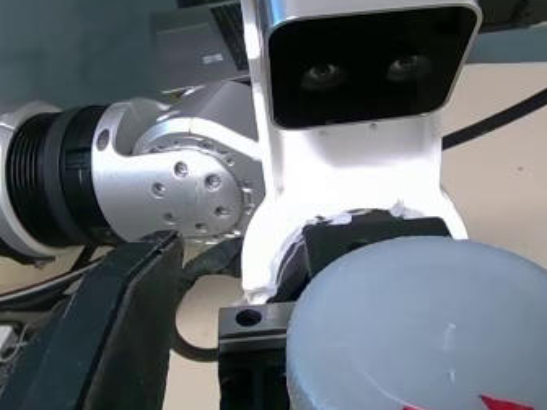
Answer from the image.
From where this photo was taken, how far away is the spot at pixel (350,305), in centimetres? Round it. 11
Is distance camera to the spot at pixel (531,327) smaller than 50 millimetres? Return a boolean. False
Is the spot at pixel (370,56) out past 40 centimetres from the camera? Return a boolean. False
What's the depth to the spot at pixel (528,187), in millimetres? 474
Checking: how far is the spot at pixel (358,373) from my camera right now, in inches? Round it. 4
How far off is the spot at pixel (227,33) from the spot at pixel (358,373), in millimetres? 662
